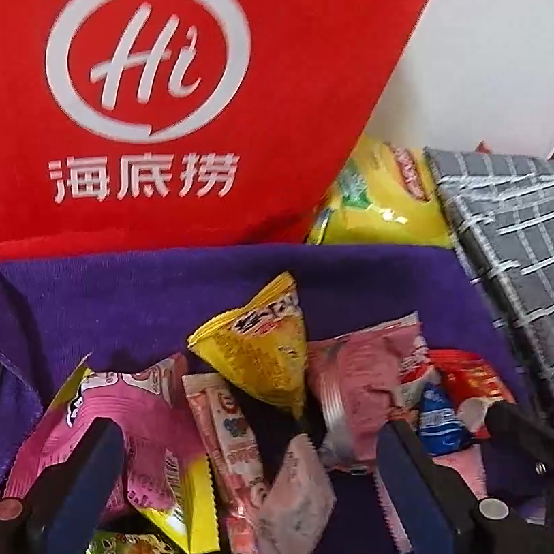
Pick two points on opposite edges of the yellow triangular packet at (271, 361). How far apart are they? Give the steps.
True size ≈ 7.0 cm
Edge pixels: (237, 308), (304, 413)
Apparent size = √((304 − 237)² + (413 − 308)²) = 125 px
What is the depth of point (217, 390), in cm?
20.8
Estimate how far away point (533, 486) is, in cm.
21.1
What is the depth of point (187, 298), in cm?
25.8
